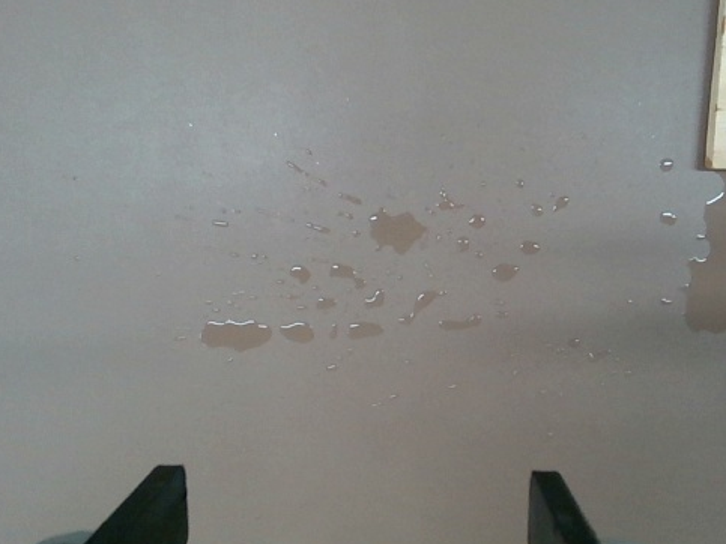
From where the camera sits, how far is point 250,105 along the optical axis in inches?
22.62

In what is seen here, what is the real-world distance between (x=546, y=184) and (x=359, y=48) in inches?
8.71

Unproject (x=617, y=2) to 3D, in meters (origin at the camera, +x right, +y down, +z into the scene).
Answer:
(0.237, -0.251, 0.531)

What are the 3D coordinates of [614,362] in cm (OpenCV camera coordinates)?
(25.9, 9.4, 58.3)

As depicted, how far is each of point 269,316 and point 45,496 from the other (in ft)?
1.09

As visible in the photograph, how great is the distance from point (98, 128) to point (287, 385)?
0.32 meters

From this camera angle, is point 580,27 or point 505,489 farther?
point 505,489

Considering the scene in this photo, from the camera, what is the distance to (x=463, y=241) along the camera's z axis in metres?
0.58

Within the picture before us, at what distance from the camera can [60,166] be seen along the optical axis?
1.967 ft

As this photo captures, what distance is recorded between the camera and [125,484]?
0.65 m

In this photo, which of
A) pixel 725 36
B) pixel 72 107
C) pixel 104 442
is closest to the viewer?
pixel 725 36

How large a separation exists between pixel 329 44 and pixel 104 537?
20.34 inches

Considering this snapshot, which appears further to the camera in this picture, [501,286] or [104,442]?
[104,442]

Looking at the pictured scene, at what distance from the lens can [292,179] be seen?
0.58m

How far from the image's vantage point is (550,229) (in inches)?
22.37

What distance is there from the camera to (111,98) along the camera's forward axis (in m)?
0.58

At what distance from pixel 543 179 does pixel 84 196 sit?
458 millimetres

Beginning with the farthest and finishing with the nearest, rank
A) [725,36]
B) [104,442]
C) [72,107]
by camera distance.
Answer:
1. [104,442]
2. [72,107]
3. [725,36]

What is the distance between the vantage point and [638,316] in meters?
0.57

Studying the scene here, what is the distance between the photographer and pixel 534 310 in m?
0.58

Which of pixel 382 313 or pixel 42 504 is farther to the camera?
pixel 42 504

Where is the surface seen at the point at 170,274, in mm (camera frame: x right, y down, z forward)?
(-196, 3, 608)

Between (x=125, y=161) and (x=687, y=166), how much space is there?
1.812 ft
